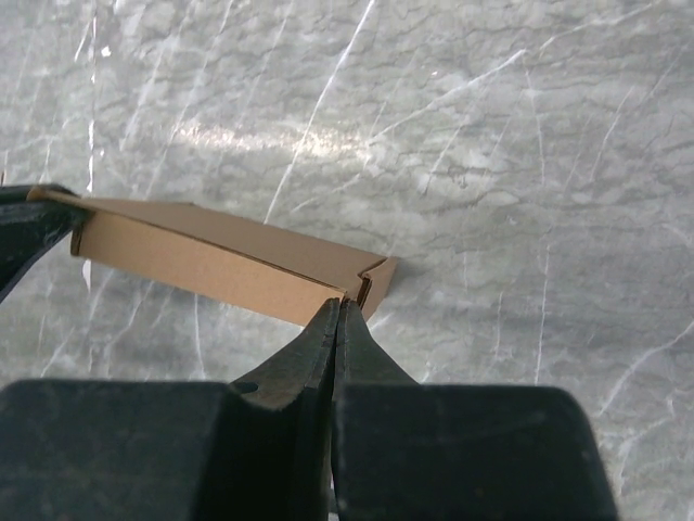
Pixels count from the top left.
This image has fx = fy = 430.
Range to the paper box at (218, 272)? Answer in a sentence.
The depth of the paper box at (218, 272) is 16.9 centimeters.
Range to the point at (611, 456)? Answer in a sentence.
The depth of the point at (611, 456) is 23.2 centimeters.
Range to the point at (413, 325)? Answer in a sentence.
The depth of the point at (413, 325) is 24.5 centimeters.
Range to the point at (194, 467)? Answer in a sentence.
The depth of the point at (194, 467) is 3.1 centimeters.
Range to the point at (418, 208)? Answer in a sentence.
The depth of the point at (418, 208) is 23.7 centimeters.
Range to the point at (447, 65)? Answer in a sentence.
The depth of the point at (447, 65) is 22.6 centimeters.
